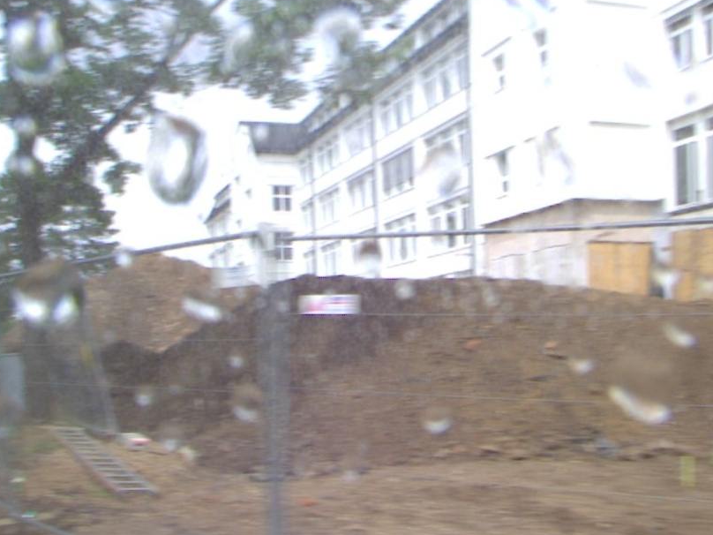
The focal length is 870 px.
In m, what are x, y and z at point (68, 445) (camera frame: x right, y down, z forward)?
(-3.40, 2.01, 9.99)

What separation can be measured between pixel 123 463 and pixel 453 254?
39.7m

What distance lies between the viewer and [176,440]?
11847mm

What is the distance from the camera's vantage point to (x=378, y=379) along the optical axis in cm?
1136

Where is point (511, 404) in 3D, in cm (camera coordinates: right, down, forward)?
(190, 162, 1056)

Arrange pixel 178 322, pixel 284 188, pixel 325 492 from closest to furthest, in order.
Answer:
pixel 325 492 → pixel 178 322 → pixel 284 188

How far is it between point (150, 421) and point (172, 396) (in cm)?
56

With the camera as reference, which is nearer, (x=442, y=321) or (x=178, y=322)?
(x=442, y=321)

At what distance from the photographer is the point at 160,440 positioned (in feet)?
39.5

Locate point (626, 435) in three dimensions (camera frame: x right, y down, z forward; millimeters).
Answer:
(3221, 1928, 10279)

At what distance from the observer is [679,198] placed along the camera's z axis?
32673 millimetres

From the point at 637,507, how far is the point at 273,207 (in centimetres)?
6839

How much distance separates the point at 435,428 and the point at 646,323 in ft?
12.6

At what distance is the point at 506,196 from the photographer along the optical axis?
36387 millimetres

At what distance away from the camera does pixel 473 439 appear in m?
10.0

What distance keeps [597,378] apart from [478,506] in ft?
14.1

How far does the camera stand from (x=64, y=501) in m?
7.97

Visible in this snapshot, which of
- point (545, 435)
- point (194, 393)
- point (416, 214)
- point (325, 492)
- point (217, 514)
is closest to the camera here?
point (217, 514)

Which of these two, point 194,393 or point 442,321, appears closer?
point 442,321

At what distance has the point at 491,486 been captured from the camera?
8.07 m

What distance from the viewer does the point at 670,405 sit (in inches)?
436

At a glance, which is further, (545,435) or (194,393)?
(194,393)

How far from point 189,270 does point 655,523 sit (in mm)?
22034
